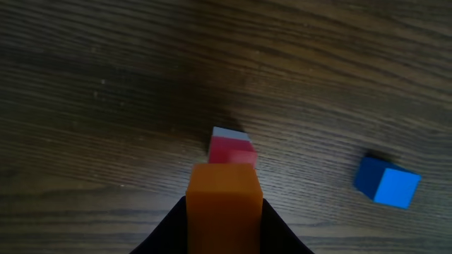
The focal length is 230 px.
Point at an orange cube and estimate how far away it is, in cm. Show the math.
Location: (224, 197)
Edge pixels: (186, 208), (261, 208)
Apparent size = 261 - 186 = 75 px
Real size ≈ 2.6 cm
Depth = focal length · real size / apparent size = 230 · 2.6 / 75 = 8.0 cm
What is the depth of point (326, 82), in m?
0.171
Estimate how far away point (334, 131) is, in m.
0.177
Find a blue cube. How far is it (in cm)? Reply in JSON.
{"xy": [385, 180], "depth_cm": 15.7}
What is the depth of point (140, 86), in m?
0.168
